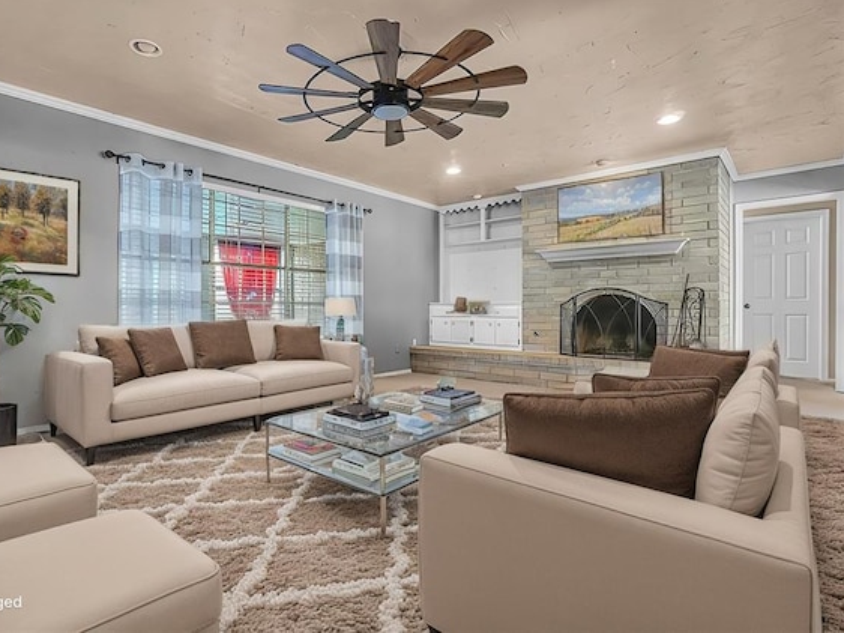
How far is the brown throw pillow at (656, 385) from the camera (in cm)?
142.7
